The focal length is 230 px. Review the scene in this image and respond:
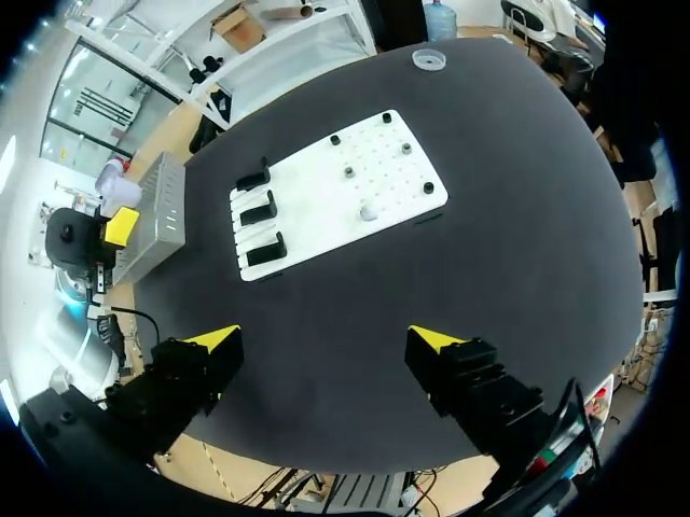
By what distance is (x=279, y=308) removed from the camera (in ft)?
0.967

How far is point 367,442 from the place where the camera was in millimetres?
221

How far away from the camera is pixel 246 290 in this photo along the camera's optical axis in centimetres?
31.9

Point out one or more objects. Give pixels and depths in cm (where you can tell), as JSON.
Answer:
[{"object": "box", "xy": [167, 215], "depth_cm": 36.7}, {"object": "board", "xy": [334, 190], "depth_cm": 28.6}, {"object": "small white cap", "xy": [429, 60]}]

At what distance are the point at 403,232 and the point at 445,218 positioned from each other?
2.11 inches

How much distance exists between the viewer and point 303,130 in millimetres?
333

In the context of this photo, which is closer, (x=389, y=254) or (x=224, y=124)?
(x=389, y=254)

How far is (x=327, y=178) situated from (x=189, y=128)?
2586 millimetres

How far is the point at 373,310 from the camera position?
0.252 m

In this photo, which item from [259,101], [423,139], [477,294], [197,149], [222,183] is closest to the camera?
[477,294]

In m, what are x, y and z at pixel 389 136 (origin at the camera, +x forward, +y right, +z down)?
(0.272, 0.078, -0.155)

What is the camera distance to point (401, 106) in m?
0.280

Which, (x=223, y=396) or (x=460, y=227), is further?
(x=223, y=396)

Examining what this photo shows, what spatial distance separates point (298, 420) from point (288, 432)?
1.40 inches

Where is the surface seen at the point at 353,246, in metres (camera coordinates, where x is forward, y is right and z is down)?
(0.273, 0.026, -0.006)

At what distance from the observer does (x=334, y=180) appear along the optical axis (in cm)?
28.9

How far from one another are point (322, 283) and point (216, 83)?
1.972 m

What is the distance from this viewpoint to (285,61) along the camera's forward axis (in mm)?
1301
